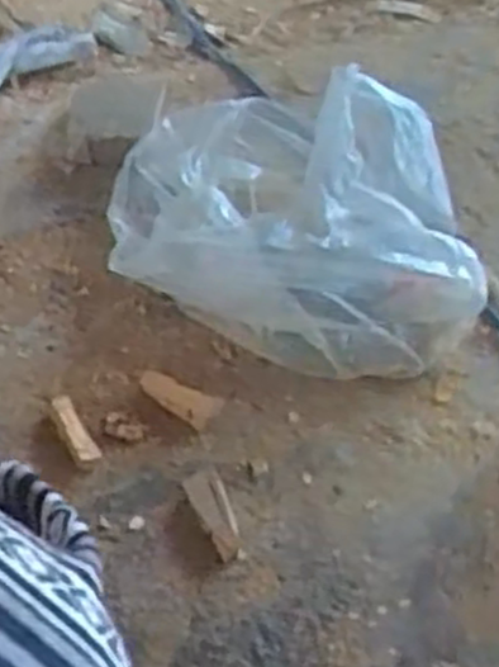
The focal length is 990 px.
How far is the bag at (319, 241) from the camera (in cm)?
59.9
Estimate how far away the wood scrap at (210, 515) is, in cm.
51.5
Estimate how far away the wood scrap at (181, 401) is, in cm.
55.9
